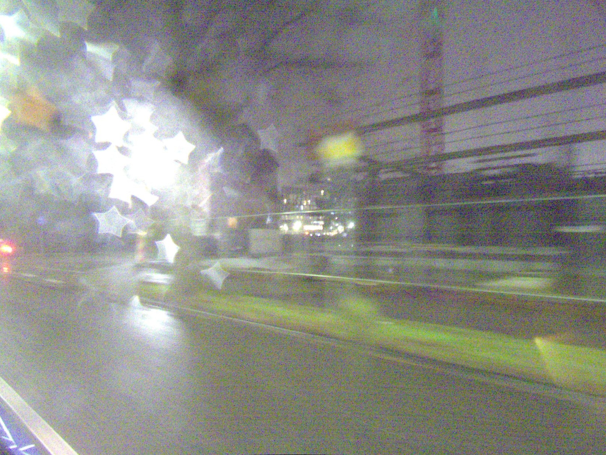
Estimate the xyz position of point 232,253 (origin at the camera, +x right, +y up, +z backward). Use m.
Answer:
(-2.38, -0.85, -12.74)

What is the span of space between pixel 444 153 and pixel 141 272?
1362 cm

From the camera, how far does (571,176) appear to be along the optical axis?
13739 millimetres

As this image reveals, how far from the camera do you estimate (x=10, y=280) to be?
13.2 metres

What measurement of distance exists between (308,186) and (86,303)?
22.7m

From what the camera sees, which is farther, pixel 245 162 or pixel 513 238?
pixel 245 162

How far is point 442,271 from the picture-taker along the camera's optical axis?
1762 cm

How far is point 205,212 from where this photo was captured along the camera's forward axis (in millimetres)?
36186

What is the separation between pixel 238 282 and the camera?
11261 mm

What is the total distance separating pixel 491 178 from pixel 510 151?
2.01m

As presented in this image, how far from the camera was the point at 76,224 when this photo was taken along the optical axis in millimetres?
32230

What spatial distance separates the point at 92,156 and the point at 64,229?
22.5 feet

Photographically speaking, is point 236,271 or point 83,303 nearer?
point 236,271

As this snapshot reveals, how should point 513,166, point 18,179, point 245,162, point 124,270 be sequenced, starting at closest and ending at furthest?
point 124,270
point 513,166
point 245,162
point 18,179

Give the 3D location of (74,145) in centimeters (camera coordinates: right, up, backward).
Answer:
(-2633, 921, -4294)

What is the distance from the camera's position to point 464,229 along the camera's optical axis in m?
17.5

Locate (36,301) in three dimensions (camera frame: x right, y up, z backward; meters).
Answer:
(-6.25, -1.68, -8.76)

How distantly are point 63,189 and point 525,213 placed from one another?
120ft

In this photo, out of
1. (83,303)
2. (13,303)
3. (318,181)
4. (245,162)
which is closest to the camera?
(13,303)

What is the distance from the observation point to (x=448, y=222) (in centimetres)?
1801

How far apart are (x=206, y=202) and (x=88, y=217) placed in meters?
10.0

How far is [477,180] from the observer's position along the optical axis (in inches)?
674

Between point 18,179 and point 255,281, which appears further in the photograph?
point 18,179
